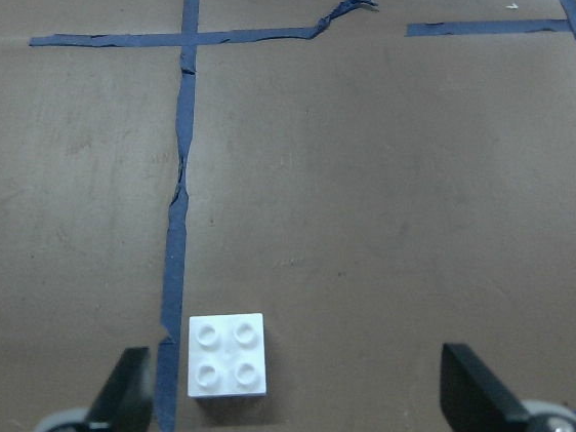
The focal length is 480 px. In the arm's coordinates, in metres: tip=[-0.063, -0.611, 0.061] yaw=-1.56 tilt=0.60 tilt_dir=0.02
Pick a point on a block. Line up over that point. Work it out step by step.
Block: at (225, 344)
Where the gripper would land: (288, 377)
Error right in the picture ~ -0.026 m
Error up in the picture ~ 0.011 m
Picture right, in the arm's axes = (cos(yaw), sin(yaw)) = (cos(-1.56), sin(-1.56)) = (0.011, -1.000)
Picture up, in the arm's axes = (-sin(yaw), cos(yaw)) = (1.000, 0.011)
Move = error right * picture right + error up * picture up = -0.026 * (0.011, -1.000) + 0.011 * (1.000, 0.011) = (0.011, 0.026) m
New position = tip + move = (-0.063, -0.611) + (0.011, 0.026) = (-0.052, -0.585) m
Length of the move = sqrt(0.011**2 + 0.026**2) = 0.028 m
Lined up already (within 0.02 m)? 0.028 >= 0.02, so no
